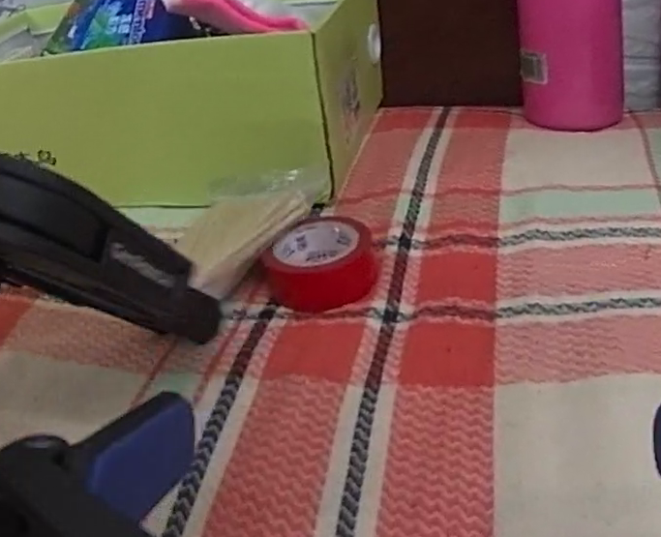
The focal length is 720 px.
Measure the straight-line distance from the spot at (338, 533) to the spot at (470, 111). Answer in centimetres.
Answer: 31.8 centimetres.
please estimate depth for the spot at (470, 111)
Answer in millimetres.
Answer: 445 millimetres.
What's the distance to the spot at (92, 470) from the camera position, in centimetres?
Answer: 9.6 centimetres.
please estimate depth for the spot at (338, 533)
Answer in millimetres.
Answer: 195 millimetres.
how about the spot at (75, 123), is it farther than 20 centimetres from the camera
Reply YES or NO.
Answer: YES.
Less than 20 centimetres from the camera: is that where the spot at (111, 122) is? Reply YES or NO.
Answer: NO.
